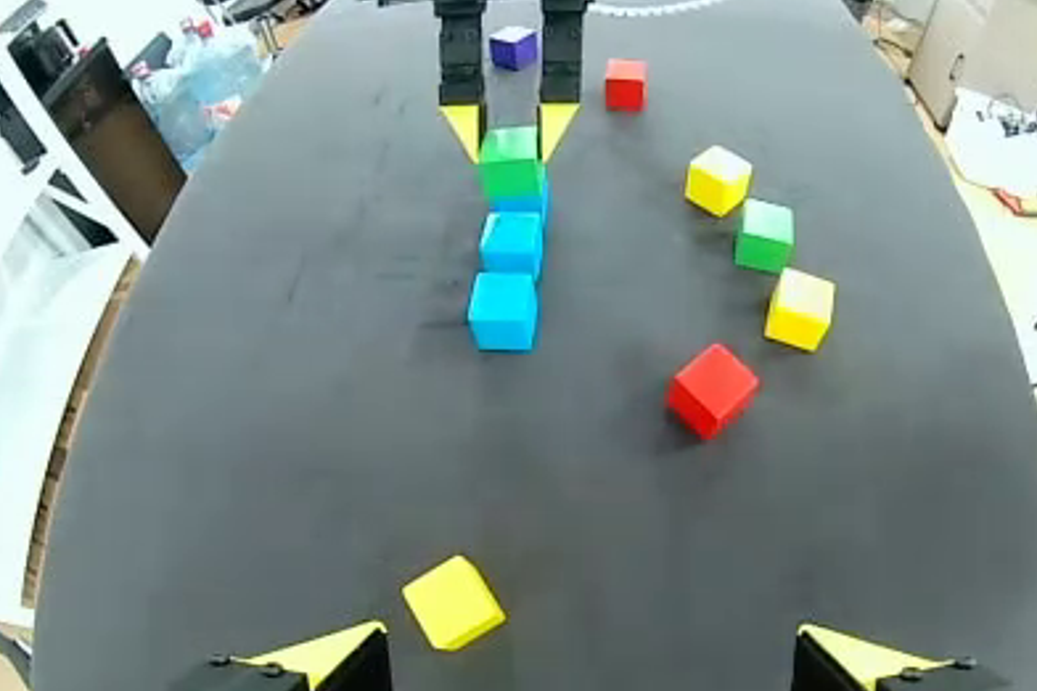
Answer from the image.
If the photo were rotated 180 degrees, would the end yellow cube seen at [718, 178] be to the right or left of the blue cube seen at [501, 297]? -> left
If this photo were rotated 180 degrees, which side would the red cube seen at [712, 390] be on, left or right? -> left
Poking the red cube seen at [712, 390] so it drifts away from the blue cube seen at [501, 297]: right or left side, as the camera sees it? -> left
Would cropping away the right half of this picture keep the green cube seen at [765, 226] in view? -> no
